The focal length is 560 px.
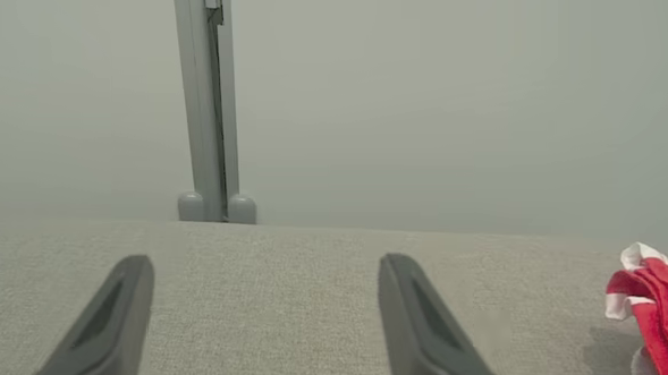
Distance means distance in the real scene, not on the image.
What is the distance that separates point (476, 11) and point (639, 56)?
193 mm

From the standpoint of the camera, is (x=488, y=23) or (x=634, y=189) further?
(x=634, y=189)

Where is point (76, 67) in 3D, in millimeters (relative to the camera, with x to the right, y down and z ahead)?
(-347, -163, 718)

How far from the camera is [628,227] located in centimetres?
78.4

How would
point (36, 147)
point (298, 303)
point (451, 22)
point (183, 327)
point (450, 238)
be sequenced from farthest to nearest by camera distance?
point (36, 147) > point (451, 22) > point (450, 238) > point (298, 303) > point (183, 327)

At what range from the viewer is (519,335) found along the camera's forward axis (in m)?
0.340

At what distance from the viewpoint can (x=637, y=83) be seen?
2.332 ft

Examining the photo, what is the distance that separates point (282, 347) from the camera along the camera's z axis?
312mm

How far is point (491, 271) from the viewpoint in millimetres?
408

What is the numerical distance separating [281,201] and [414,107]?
220mm

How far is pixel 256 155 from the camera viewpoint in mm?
765

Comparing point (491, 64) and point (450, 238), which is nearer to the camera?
point (450, 238)

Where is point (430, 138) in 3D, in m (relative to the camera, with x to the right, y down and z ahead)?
(0.120, -0.062, 0.747)

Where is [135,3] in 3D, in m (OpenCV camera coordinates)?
(-0.251, -0.232, 0.686)

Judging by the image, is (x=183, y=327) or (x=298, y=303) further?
(x=298, y=303)

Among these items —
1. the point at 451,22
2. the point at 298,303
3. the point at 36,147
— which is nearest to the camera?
the point at 298,303

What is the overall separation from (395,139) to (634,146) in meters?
0.289

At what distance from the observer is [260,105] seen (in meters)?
0.736

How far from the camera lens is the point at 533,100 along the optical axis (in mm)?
722

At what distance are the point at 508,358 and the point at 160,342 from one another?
0.196 metres

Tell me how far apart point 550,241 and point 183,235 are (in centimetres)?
28.5

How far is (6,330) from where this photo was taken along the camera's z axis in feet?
0.996

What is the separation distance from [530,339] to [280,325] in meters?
0.146
